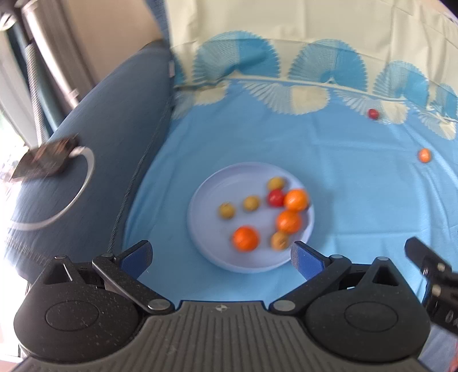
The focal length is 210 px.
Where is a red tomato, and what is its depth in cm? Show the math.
Location: (275, 197)
Endpoints: (275, 189), (275, 207)
Span in the image = 207 - 189 = 18 px
Actual span ≈ 2.9 cm
Depth = focal length · actual span / span in the image = 210 · 2.9 / 18 = 33.8 cm
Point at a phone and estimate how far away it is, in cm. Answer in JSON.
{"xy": [46, 160], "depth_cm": 24.8}
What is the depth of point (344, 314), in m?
0.050
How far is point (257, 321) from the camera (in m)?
0.054
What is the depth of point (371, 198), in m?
0.342
